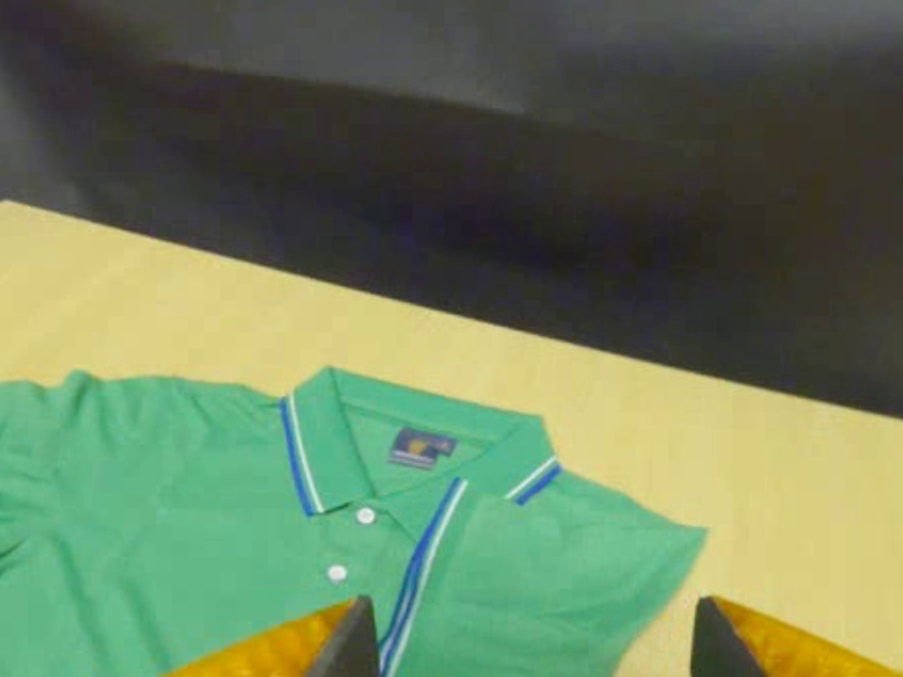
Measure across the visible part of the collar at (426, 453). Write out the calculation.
Physical span ≈ 16.6 cm
Edge pixels: (285, 436), (557, 470)
Span in the image = √((557 - 285)² + (470 - 436)²) = 274 px
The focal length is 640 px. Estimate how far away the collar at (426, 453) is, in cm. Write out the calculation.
Distance from the camera = focal length · physical span / span in the image = 640 · 16.6 / 274 = 38.8 cm
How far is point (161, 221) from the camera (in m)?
0.59
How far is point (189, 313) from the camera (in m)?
0.46
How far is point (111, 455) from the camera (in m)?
0.32
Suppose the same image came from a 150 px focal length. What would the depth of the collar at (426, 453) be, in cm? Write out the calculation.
Distance from the camera = focal length · physical span / span in the image = 150 · 16.6 / 274 = 9.1 cm
